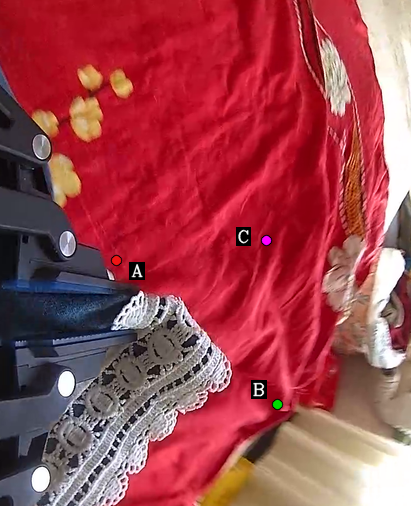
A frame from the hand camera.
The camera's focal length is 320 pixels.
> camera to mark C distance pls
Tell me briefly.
Depth: 11 inches.
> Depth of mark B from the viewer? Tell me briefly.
Close to 13 inches.
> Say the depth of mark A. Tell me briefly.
That's 7 inches.
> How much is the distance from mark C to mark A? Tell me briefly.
Straight line: 6 inches.
